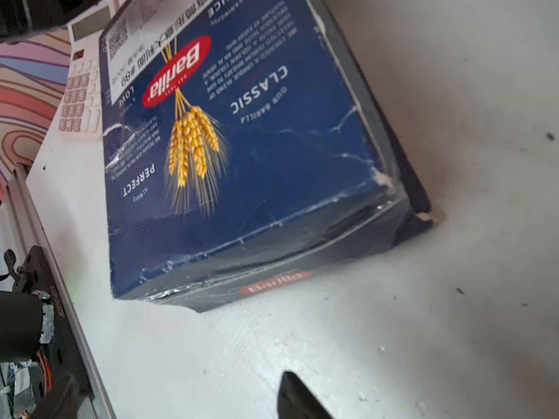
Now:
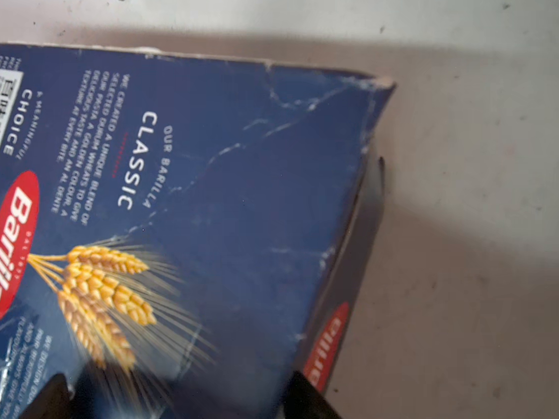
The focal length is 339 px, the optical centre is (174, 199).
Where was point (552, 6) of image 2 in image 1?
out of view
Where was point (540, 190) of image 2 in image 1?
out of view
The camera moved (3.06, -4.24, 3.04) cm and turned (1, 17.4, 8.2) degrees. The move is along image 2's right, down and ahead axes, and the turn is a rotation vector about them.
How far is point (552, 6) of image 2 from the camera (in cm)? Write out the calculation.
Same point in image 1: out of view, so can't triangulate
Depth by eye ≈ 11.0 cm
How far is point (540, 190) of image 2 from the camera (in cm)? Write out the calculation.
Same point in image 1: out of view, so can't triangulate
Depth by eye ≈ 10.4 cm
